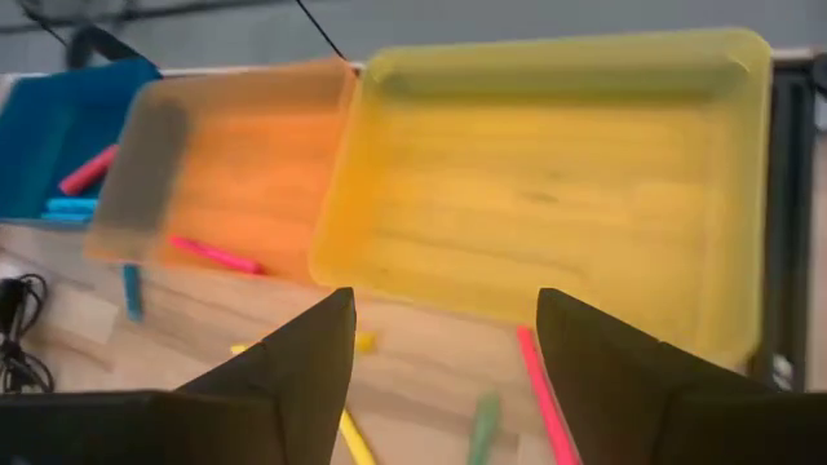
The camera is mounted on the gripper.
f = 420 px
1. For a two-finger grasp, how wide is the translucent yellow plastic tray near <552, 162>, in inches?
10.5 inches.
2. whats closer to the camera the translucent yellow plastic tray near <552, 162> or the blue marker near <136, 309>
The translucent yellow plastic tray.
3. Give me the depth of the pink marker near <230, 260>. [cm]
39.8 centimeters.
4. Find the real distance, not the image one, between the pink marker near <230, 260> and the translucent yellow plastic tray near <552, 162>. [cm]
30.1 centimeters.
